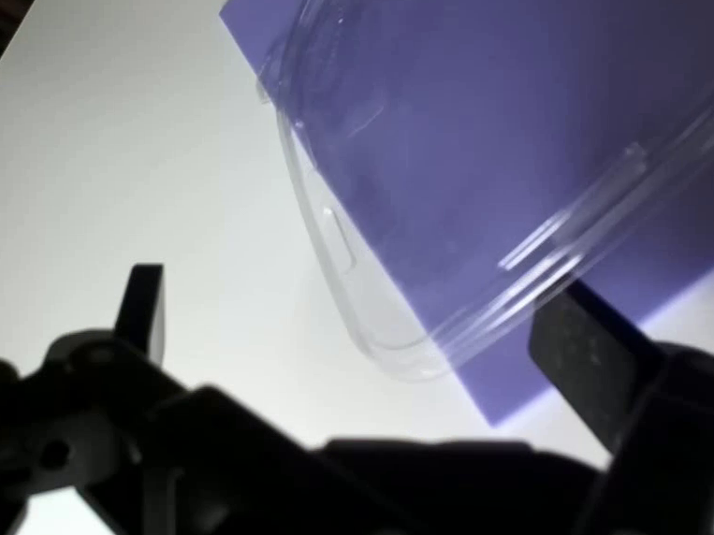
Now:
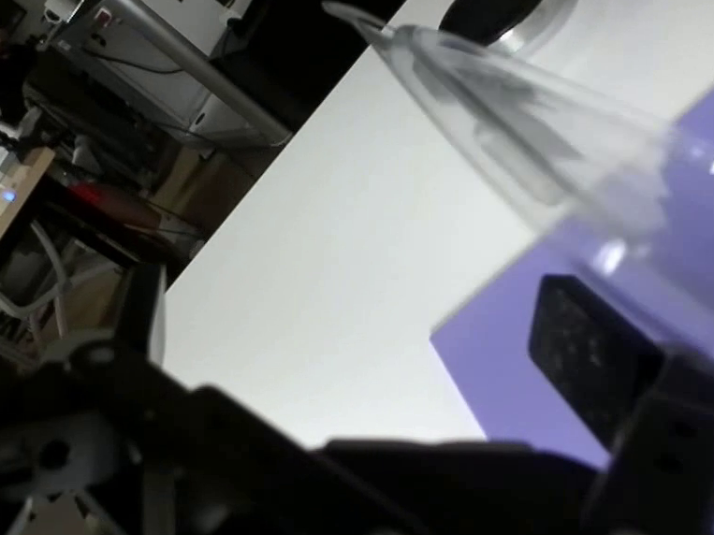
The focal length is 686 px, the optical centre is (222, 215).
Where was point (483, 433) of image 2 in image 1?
[254, 88]
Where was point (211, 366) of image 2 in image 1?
[35, 117]
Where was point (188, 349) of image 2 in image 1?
[16, 110]
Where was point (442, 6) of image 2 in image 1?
out of view
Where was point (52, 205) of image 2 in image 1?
out of view
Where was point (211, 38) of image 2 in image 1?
out of view
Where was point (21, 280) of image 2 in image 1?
out of view
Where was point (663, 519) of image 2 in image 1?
on the gripper
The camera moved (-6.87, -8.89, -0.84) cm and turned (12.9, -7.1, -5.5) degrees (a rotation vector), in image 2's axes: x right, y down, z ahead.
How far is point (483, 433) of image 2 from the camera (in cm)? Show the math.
In image 1: (254, 88)
Lens distortion: small
Corrected for the turn = (254, 88) rotated by (-12.9, 7.1, 5.5) degrees = (344, 251)
Shift in y = 251 - 433 = -182 px
Pixels from centre = 251 - 215 = 36 px
Depth = (focal length · move down - pixels from centre · move ahead) / shift = (686 · (-8.89) - 36 · (-0.84)) / (-182) = (-6098.54 - (-30.24)) / (-182) = -6068.3 / (-182) = 33.3 cm
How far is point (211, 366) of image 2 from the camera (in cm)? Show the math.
In image 1: (35, 117)
Lens distortion: small
Corrected for the turn = (35, 117) rotated by (-12.9, 7.1, 5.5) degrees = (128, 260)
Shift in y = 260 - 366 = -106 px
Pixels from centre = 260 - 215 = 45 px
Depth = (focal length · move down - pixels from centre · move ahead) / shift = (686 · (-8.89) - 45 · (-0.84)) / (-106) = (-6098.54 - (-37.8)) / (-106) = -6060.74 / (-106) = 57.2 cm
